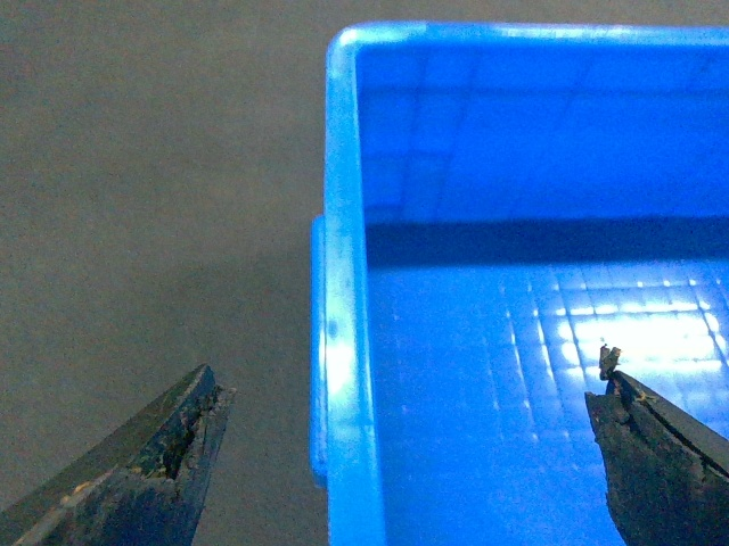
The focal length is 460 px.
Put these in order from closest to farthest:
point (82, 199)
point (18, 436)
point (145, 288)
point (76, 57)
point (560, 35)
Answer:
point (560, 35)
point (18, 436)
point (145, 288)
point (82, 199)
point (76, 57)

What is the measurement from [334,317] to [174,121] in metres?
0.38

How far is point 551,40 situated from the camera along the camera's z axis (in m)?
0.25

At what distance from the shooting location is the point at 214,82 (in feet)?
1.57

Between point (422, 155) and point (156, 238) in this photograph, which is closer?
point (422, 155)

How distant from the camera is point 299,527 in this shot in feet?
0.87

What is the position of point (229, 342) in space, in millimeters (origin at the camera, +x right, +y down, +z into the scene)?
(-101, 41, 322)

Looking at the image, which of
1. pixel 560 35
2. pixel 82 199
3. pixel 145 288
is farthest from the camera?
pixel 82 199

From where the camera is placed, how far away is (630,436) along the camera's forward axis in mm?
90

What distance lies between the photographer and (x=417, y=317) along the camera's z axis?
0.34 meters

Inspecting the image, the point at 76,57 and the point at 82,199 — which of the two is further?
the point at 76,57

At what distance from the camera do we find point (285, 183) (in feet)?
1.34

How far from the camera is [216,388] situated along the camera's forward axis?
0.10 metres

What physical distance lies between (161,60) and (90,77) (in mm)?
71

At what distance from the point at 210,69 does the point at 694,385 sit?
52.8 cm

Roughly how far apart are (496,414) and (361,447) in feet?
0.64

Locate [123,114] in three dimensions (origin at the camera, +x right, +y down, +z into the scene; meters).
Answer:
(-0.243, -0.165, 0.446)

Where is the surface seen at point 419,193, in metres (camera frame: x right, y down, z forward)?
(0.034, -0.069, 0.353)

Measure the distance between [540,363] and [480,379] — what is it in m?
0.05

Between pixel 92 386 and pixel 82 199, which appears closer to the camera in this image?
pixel 92 386

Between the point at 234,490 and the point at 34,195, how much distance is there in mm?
300

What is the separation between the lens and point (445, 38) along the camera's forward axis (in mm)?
248

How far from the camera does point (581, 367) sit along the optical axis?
12.99 inches
